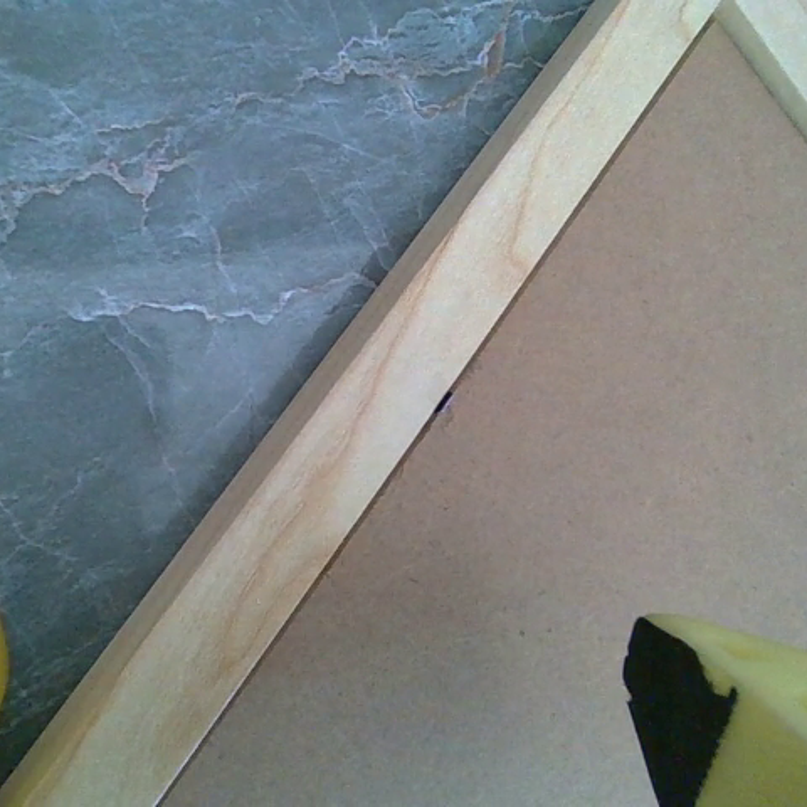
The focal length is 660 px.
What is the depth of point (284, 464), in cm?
9.9
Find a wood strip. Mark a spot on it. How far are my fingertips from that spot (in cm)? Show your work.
Where the fingertips would meet: at (316, 649), depth ≈ 9.4 cm
Wood strip: at (142, 710), depth ≈ 9.3 cm
Ahead = object depth − fingertip depth = 9.3 − 9.4 = -0.1 cm
Right of the fingertips ≈ -2.5 cm
Down from the fingertips ≈ 0.8 cm
Straight-line distance = √(ahead² + right² + down²) = √((-0.1)² + (-2.5)² + 0.8²) = 2.6 cm
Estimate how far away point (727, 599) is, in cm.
14.4
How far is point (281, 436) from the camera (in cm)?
10.3
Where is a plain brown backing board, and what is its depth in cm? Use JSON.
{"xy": [639, 453], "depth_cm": 13.4}
